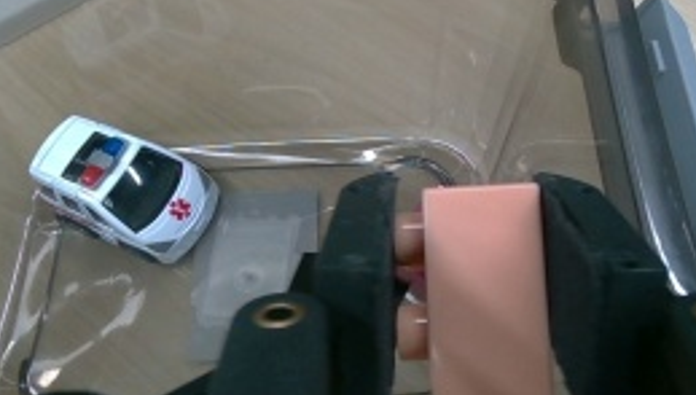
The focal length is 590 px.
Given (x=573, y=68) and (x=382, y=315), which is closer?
(x=382, y=315)

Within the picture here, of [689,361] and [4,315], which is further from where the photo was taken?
[4,315]

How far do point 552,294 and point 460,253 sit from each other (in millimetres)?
15

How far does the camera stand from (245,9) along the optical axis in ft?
0.727

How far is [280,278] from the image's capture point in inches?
9.49

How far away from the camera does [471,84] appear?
0.229 meters

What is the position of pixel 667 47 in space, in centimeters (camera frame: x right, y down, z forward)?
(8.3, -3.9, 14.2)

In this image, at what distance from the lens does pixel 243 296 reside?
240 mm

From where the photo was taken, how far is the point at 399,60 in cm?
22.9

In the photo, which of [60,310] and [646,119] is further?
[60,310]

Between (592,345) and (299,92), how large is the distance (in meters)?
0.223

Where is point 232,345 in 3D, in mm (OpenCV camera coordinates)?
(-13, 16, 67)

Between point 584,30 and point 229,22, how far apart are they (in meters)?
0.145

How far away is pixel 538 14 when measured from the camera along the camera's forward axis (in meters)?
0.161

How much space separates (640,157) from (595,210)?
0.123 feet

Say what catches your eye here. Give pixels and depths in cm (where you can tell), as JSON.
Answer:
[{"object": "clear bin", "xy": [600, 9]}, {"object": "pink block", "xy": [487, 331], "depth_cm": 8.9}]

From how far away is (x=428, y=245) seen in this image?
0.304 feet

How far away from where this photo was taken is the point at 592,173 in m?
0.129
